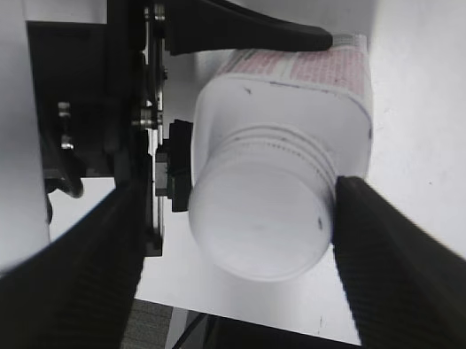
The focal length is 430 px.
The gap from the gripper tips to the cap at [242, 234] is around 0.7 cm.
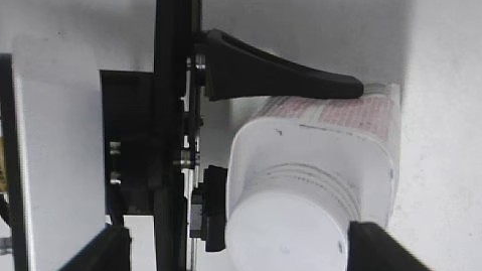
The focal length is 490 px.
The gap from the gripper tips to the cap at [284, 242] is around 2.9 cm.
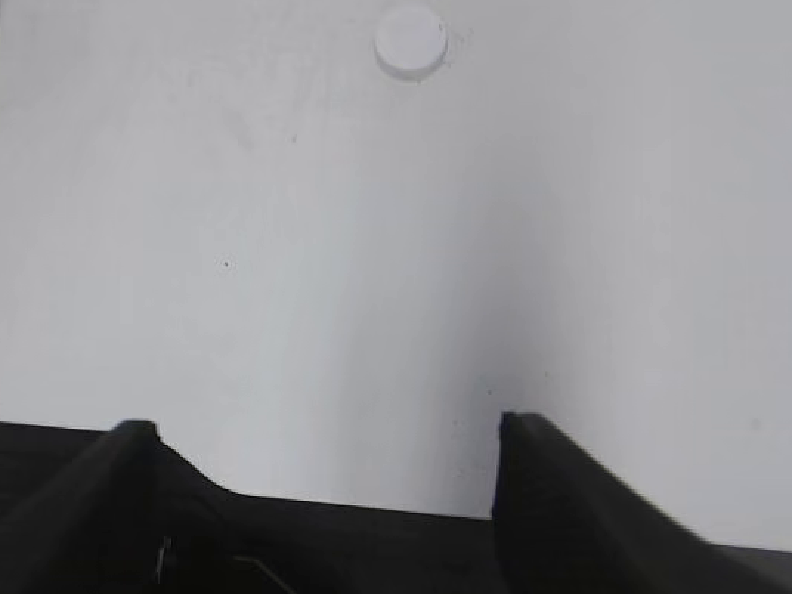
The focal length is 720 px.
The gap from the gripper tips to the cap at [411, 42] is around 33.5 cm.
